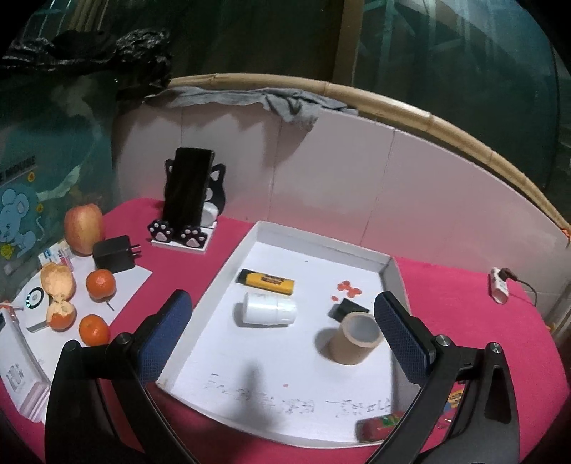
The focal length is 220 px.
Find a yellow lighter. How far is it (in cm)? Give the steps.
Location: (248, 277)
Edge pixels: (238, 275), (293, 288)
Size in pixels = sqrt((293 - 238)^2 + (288 - 275)^2) = 57 px
Physical size ≈ 7.6 cm
Depth = focal length * physical size / size in pixels = 220 * 7.6 / 57 = 29.3 cm
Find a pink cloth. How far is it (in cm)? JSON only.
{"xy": [453, 302], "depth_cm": 31.7}
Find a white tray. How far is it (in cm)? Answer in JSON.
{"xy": [266, 382], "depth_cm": 18.6}
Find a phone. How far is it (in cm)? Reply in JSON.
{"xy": [187, 181], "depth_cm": 33.4}
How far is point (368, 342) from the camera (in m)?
0.20
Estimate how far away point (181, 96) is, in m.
0.32
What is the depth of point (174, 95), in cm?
31.9
